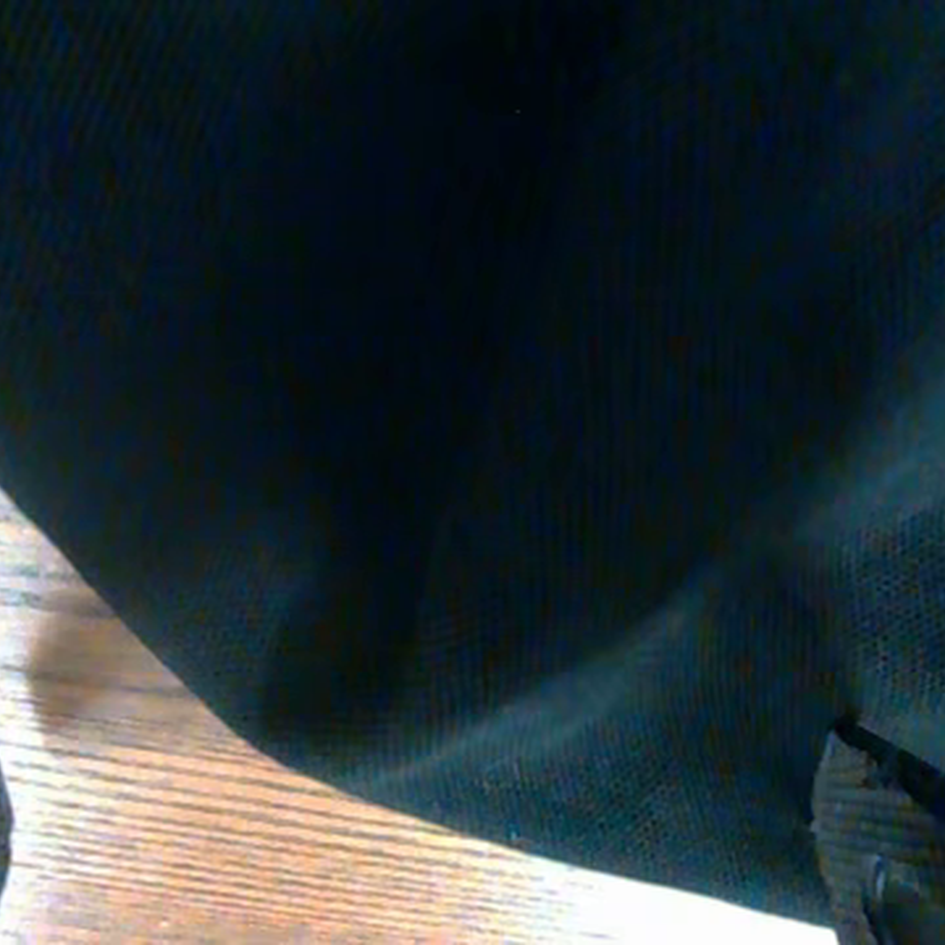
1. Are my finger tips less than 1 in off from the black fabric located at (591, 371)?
no
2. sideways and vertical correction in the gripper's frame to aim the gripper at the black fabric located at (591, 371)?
0.7 in to the right, 1.7 in up
